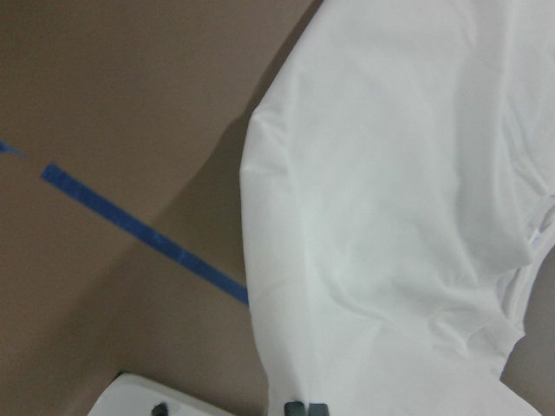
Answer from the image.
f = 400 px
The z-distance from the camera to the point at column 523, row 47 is 14.1 inches.
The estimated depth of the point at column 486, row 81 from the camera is 13.4 inches.
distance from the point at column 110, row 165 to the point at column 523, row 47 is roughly 14.1 inches
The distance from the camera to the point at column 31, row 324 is 9.7 inches.
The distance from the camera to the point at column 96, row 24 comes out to 9.4 inches.
